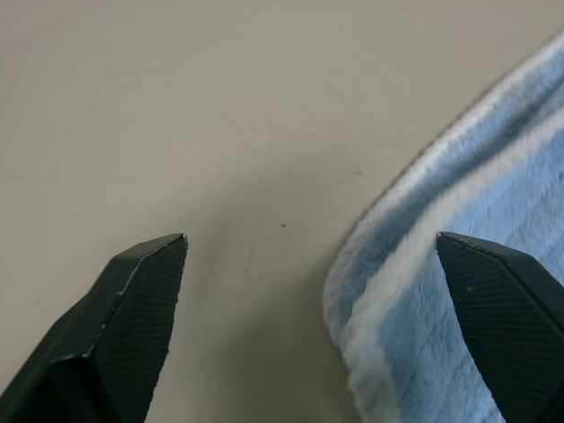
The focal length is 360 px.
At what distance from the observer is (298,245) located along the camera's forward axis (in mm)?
138

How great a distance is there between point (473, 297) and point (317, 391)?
0.176 feet

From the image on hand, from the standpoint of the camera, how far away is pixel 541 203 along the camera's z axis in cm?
12.4

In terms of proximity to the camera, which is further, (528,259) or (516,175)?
(516,175)

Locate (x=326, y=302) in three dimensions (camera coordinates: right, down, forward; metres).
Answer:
(0.015, 0.032, 0.124)

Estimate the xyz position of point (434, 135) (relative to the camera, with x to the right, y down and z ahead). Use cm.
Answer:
(6.4, -3.2, 15.0)

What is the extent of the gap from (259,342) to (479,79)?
0.147 meters

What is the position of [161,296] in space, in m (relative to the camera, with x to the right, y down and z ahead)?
(-0.028, 0.020, 0.082)

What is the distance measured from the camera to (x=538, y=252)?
0.385 ft

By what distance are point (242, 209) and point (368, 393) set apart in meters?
0.084

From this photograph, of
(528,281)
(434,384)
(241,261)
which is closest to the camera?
(528,281)

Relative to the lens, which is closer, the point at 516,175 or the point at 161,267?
the point at 161,267

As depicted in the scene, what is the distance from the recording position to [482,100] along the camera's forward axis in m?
0.152

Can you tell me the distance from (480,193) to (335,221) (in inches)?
2.08

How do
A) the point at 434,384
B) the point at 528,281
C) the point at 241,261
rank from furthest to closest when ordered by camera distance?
the point at 241,261 → the point at 434,384 → the point at 528,281

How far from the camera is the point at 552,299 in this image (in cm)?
6.4

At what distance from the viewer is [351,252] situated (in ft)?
0.427

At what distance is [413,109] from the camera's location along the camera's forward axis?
0.159m

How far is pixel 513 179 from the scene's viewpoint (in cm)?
12.9

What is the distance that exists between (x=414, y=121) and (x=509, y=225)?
5.9 centimetres

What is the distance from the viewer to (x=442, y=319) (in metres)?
0.106

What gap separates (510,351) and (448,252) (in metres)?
0.032

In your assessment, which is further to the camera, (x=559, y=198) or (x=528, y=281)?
(x=559, y=198)
